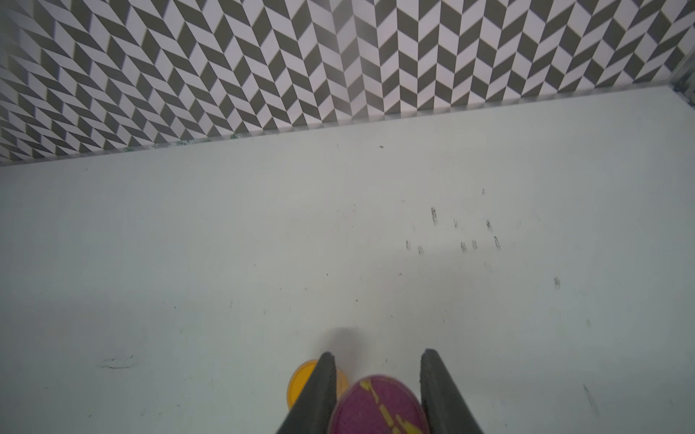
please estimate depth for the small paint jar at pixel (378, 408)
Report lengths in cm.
8.2 centimeters
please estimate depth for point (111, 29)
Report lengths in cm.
29.0 centimeters
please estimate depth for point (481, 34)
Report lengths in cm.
29.3 centimeters
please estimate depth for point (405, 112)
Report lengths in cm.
36.3 centimeters
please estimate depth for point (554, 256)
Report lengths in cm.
22.6 centimeters
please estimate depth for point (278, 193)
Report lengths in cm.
31.9 centimeters
